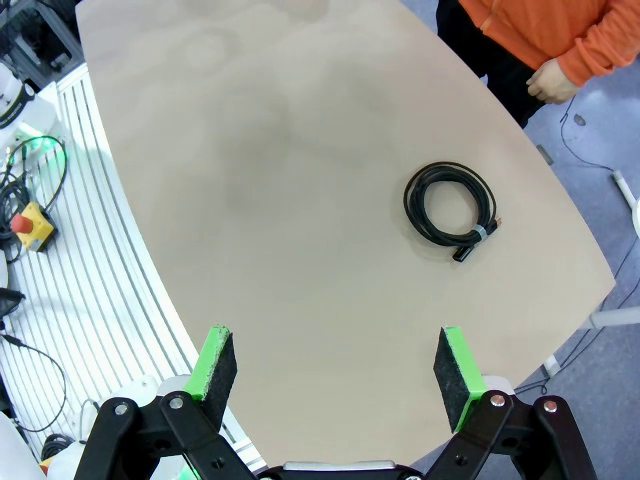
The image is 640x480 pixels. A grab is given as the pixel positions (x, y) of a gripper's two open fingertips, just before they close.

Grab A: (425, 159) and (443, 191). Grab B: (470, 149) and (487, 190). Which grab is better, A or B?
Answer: A

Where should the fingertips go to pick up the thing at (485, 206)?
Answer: [[455, 225], [480, 258]]

